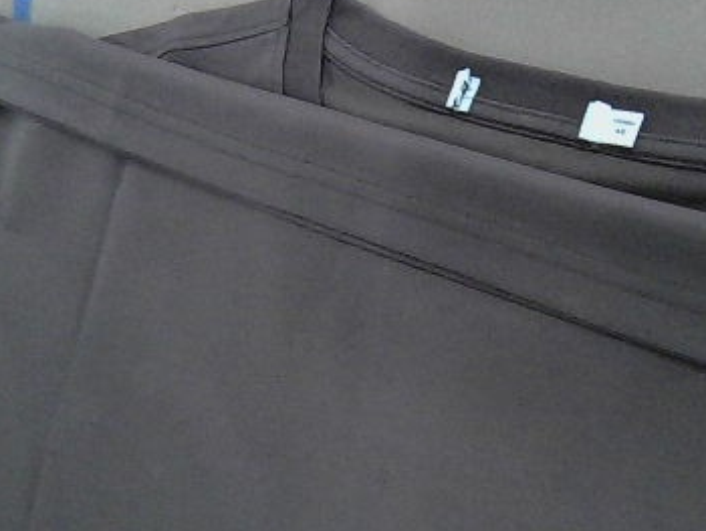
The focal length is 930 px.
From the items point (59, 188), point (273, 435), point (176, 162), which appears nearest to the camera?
point (273, 435)

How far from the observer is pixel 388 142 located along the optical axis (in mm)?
338

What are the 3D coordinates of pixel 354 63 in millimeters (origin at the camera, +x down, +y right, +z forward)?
(-75, 1, 349)

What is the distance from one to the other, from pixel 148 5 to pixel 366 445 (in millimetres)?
201

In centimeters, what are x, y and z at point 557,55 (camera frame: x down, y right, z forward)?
(-7.2, 7.0, 31.9)

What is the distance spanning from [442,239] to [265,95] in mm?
89

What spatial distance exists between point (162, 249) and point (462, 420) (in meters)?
0.140

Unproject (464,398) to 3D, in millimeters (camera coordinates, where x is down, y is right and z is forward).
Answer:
(46, 39, 321)

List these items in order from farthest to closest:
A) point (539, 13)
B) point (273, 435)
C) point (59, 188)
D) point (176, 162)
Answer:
point (59, 188)
point (176, 162)
point (273, 435)
point (539, 13)

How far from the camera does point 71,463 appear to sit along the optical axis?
38.6 cm

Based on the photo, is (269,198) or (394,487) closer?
(394,487)

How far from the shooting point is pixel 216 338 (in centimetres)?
36.2

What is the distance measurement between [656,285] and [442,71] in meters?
0.108

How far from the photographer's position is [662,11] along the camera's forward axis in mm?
305

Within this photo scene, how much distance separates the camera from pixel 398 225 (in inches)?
13.15

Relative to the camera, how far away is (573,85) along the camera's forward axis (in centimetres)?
31.6

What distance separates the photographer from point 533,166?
1.055 feet

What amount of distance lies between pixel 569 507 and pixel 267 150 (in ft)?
0.554

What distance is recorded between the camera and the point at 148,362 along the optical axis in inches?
14.76

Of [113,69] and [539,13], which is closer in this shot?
[539,13]

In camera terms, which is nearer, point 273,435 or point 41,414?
point 273,435

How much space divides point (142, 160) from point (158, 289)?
0.053m

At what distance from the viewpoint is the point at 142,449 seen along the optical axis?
1.222 ft
